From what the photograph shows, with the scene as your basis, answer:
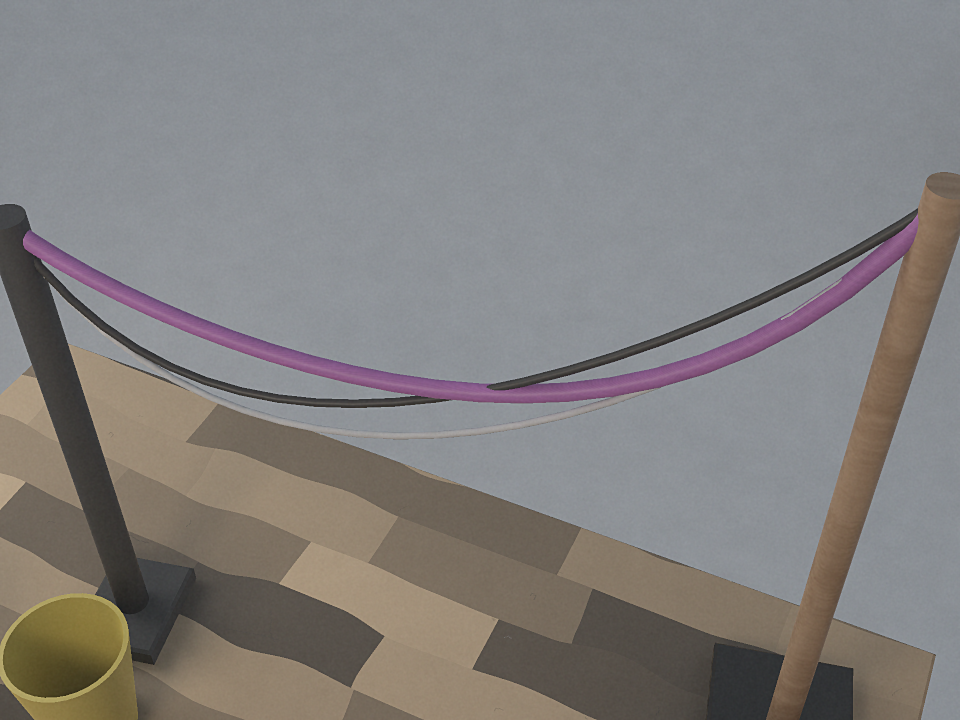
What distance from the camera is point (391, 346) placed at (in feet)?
6.990

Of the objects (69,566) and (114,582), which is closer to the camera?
(114,582)

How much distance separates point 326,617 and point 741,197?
1808mm

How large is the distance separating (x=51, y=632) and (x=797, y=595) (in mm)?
1244

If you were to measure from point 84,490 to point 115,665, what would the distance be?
103 millimetres

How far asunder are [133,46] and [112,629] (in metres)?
2.411

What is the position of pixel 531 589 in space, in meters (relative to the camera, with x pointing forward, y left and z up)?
(0.838, -0.035, -0.157)

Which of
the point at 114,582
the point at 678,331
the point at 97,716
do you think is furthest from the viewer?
the point at 114,582

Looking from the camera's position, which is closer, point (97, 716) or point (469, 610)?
point (97, 716)

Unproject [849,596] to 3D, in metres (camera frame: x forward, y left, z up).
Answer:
(1.745, -0.526, -0.337)

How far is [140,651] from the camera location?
2.583 ft

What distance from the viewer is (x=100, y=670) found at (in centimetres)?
77.1

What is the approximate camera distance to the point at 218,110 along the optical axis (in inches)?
105.81

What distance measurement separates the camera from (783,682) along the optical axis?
702 mm

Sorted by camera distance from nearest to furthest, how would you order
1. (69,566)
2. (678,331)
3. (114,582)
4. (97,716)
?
(678,331) → (97,716) → (114,582) → (69,566)

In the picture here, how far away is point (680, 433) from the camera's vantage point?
6.486 ft

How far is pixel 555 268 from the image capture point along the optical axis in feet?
7.494

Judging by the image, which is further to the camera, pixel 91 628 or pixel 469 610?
pixel 469 610

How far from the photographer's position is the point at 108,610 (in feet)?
2.396

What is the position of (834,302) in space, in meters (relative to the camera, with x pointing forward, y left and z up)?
(0.514, -0.149, 0.024)

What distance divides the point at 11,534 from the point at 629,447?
1.223 metres

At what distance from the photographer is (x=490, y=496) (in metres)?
0.898

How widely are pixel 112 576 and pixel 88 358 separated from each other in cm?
28.2
